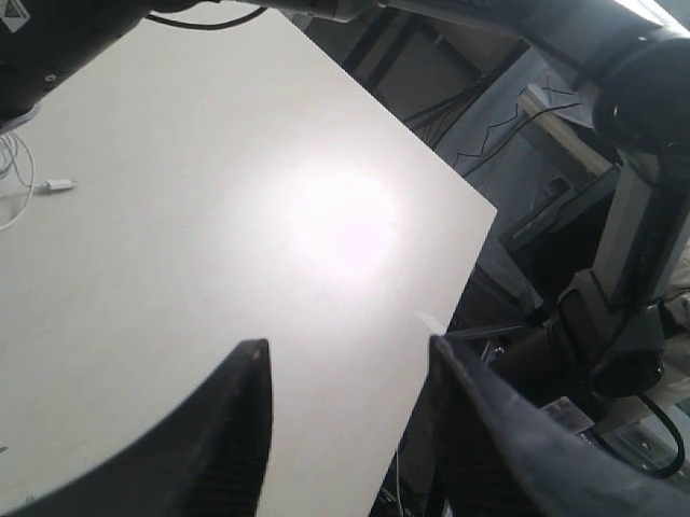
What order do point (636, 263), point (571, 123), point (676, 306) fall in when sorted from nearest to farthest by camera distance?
1. point (636, 263)
2. point (676, 306)
3. point (571, 123)

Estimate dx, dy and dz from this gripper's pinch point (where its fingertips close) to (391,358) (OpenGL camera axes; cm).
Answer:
(4.7, -9.2, -40.9)

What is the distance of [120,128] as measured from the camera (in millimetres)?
520

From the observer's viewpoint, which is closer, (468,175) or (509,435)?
(509,435)

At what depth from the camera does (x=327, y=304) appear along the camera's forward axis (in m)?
0.526

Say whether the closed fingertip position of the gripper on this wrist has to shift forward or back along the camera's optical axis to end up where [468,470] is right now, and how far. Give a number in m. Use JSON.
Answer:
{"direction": "back", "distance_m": 0.030}

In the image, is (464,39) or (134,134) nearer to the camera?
(134,134)

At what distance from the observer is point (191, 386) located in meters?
0.391

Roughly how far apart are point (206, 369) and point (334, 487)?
13.2 cm

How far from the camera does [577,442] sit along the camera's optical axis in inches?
2.96

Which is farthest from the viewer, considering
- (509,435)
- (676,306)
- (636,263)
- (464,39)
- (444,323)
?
(464,39)

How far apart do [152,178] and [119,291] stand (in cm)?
13.6

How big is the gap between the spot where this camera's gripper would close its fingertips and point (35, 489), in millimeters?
274

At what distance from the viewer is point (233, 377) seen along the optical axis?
96 mm

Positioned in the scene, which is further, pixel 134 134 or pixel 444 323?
pixel 444 323

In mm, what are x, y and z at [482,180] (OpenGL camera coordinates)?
(514, 199, -1959)

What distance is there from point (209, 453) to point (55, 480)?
0.299 m

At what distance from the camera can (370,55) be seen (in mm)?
2650

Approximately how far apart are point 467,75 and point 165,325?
142.93 inches

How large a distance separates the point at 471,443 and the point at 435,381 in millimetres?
24

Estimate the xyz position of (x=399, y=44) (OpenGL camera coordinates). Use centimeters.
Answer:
(27.3, 91.9, -258.2)

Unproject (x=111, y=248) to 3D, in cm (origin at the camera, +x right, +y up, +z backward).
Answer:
(-18.6, -1.1, -42.8)

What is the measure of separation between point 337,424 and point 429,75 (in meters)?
3.218

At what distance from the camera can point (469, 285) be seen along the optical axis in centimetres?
195.9

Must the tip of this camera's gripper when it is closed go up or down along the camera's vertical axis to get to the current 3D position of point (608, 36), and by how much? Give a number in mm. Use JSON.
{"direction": "up", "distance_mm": 153}

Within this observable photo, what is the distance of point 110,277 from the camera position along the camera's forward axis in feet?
1.348

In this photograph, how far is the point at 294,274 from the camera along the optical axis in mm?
527
